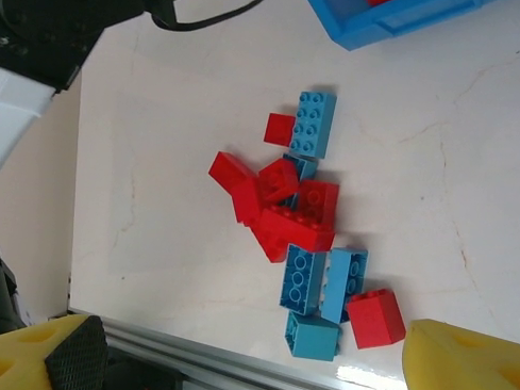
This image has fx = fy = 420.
Prompt: The red lego at (374,314) or the light blue brick at (308,137): which one is nearer the camera?
Response: red lego

Prompt: In this image, is the red lego at (374,314) narrower than 0.99 inches?
Response: No.

Prompt: Check whether the light blue brick at (308,137) measures more than 3 inches from side to side.
Response: No.

Prompt: What's the depth to the blue lego at (347,269) in inches? No need to be exact. Digits only.
Response: 14

